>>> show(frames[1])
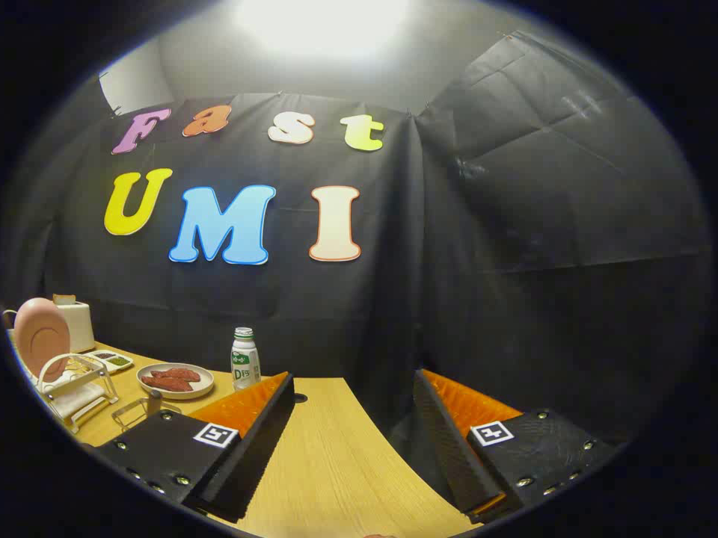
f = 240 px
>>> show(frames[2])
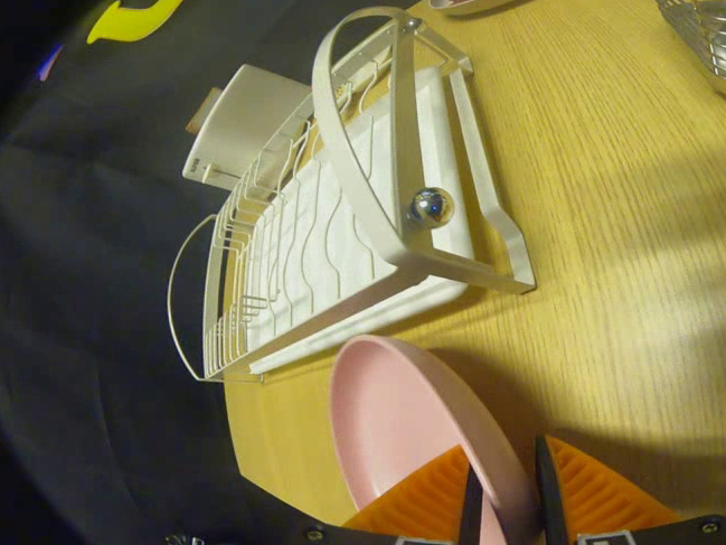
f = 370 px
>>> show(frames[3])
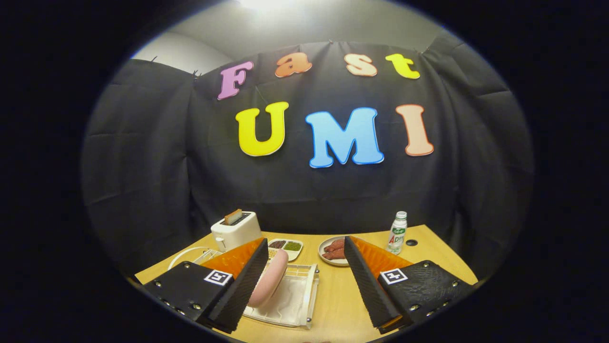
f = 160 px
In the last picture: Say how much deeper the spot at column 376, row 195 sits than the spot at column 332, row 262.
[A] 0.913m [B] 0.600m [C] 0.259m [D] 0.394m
C
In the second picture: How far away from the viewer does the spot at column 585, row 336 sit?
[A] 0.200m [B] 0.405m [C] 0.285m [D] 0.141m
D
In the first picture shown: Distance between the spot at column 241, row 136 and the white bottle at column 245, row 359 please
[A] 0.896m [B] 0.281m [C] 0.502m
A
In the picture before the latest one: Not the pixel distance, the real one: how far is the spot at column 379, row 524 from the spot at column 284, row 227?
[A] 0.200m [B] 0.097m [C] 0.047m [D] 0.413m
D
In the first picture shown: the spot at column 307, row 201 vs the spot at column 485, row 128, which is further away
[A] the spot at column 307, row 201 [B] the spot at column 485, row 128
A
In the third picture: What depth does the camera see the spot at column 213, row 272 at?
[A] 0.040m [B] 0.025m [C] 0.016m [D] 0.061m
D
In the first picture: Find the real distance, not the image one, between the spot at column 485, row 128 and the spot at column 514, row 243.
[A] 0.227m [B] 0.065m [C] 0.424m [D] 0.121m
C
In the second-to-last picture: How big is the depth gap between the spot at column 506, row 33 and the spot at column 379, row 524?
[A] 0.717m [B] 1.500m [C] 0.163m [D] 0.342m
C
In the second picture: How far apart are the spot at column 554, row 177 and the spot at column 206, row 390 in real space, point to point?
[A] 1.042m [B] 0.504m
A
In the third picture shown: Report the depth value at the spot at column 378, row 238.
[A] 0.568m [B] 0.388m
A
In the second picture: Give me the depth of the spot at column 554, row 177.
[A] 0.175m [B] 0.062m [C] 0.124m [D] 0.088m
A
